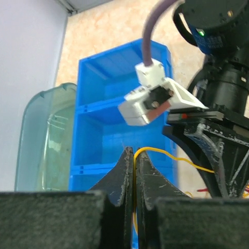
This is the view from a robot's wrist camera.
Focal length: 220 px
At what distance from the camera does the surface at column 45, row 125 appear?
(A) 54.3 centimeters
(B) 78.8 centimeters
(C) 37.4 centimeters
B
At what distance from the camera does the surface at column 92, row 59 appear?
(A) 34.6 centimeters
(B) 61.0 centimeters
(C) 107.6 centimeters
B
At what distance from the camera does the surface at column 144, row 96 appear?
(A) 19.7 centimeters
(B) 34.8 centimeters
A
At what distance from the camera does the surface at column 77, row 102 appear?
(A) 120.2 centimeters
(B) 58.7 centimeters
B
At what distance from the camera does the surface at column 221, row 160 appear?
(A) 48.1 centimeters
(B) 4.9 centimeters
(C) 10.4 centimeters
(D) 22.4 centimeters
D
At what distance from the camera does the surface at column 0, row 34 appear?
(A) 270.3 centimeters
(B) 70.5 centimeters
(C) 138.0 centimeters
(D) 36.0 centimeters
B
